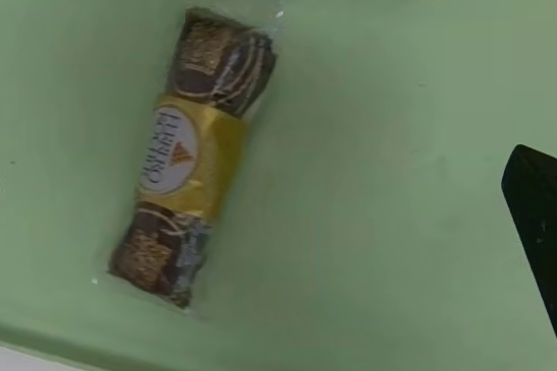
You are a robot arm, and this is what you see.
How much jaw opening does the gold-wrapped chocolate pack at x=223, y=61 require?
approximately 3.7 centimeters

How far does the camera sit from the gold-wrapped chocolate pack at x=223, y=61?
approximately 26.1 centimeters

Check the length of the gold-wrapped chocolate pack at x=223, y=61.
approximately 11.3 centimeters

